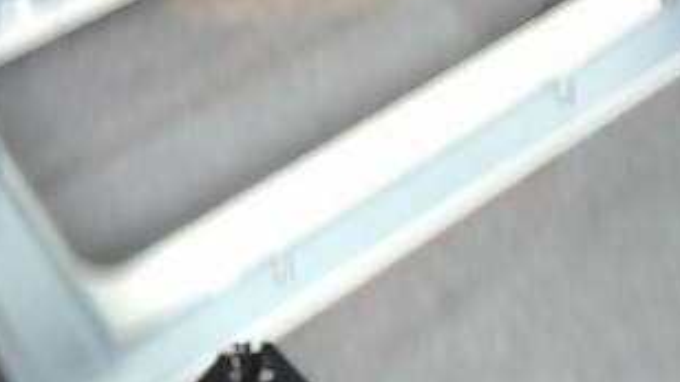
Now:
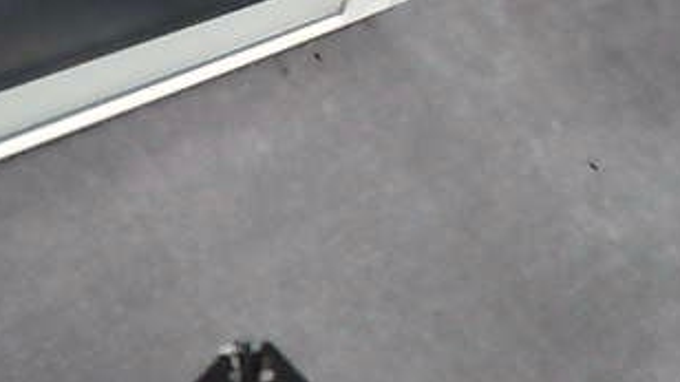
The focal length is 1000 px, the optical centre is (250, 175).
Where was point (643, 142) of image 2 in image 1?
out of view
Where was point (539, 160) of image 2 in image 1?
out of view
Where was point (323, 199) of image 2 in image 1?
out of view
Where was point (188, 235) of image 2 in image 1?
[304, 35]
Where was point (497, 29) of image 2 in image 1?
out of view
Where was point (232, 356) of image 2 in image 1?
on the gripper
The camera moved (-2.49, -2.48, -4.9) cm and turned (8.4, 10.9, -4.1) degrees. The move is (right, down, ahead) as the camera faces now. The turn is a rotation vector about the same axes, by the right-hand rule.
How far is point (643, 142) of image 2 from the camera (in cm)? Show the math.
Match in image 1: out of view, so can't triangulate
Estimated depth ≈ 57.4 cm
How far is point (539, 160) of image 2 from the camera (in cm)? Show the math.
Match in image 1: out of view, so can't triangulate
Estimated depth ≈ 54.1 cm
